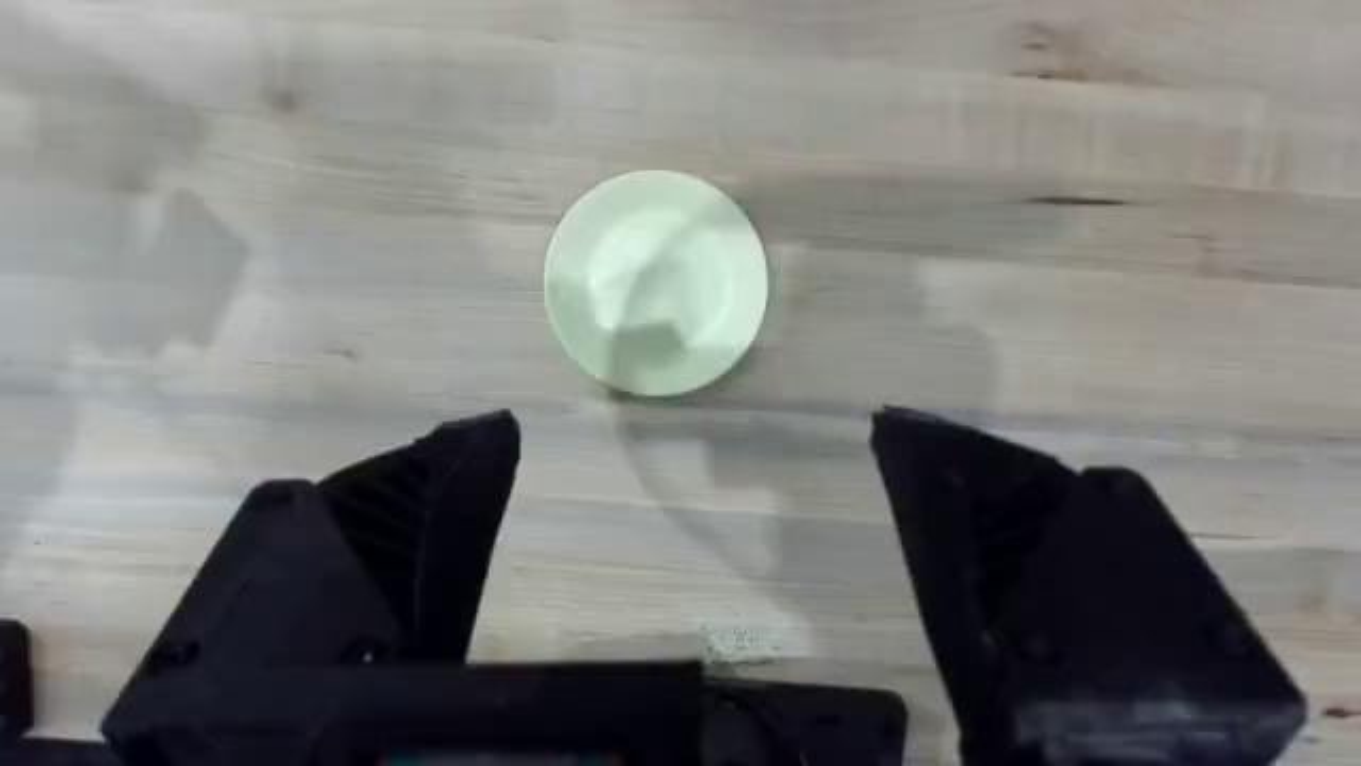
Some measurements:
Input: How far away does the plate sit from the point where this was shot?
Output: 39.9 cm
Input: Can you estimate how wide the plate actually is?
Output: 11.5 cm
